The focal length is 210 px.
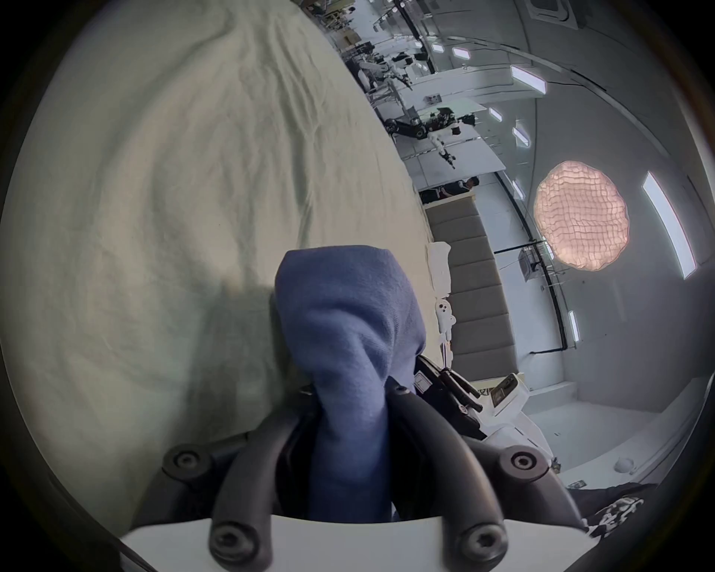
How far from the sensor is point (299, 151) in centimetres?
15.2

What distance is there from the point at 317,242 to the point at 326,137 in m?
0.151

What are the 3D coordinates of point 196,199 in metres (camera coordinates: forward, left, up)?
(0.071, 0.073, 0.039)

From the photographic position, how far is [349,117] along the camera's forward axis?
314mm

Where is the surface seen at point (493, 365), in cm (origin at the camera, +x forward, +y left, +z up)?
(86.0, -67.4, -39.4)

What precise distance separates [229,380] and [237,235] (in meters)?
0.069

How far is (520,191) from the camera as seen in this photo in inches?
235.20

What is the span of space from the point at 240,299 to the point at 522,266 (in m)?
7.774

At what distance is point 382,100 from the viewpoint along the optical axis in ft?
9.257

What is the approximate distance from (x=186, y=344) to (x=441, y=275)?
0.814 metres

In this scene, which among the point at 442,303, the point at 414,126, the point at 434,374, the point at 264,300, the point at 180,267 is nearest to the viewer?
the point at 180,267

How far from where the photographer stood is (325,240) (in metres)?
0.166

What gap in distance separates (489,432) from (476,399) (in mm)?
41

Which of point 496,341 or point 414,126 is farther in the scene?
point 414,126

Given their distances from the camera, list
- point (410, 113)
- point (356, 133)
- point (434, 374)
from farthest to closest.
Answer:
point (410, 113)
point (356, 133)
point (434, 374)

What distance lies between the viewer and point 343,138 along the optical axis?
0.256m

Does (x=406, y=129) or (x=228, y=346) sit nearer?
(x=228, y=346)

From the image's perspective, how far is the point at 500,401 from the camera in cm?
17.1

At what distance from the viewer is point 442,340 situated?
2.454 ft

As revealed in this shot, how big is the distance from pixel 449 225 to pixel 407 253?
0.939 metres

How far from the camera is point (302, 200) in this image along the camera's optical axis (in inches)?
5.76

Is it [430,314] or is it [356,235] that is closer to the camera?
[356,235]

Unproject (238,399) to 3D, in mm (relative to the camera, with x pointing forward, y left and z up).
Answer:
(76, 54, -51)
